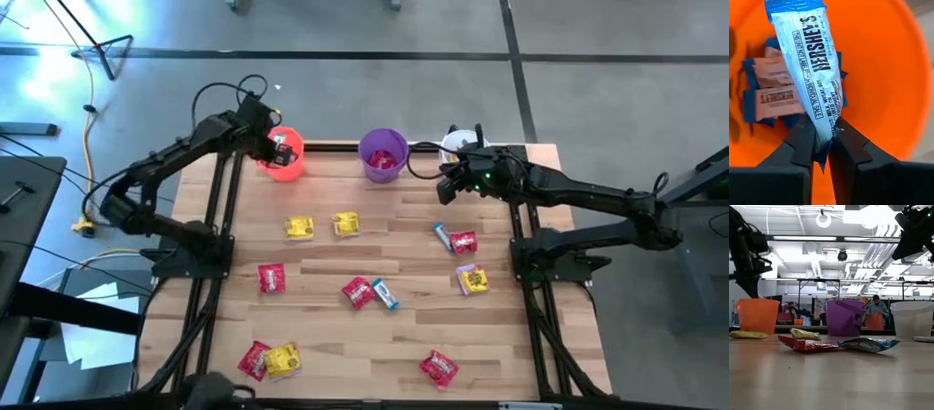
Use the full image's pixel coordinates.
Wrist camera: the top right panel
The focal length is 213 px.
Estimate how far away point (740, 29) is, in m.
0.162
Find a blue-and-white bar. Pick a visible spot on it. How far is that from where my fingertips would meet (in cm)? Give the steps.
Where the fingertips would meet: at (820, 126), depth ≈ 11.0 cm
Blue-and-white bar: at (809, 61), depth ≈ 9.7 cm
Ahead = object depth − fingertip depth = 9.7 − 11.0 = -1.3 cm
Right of the fingertips ≈ -0.6 cm
Down from the fingertips ≈ -3.2 cm
Straight-line distance = √(ahead² + right² + down²) = √((-1.3)² + (-0.6)² + (-3.2)²) = 3.5 cm
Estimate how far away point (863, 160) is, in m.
0.061
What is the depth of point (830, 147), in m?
0.083
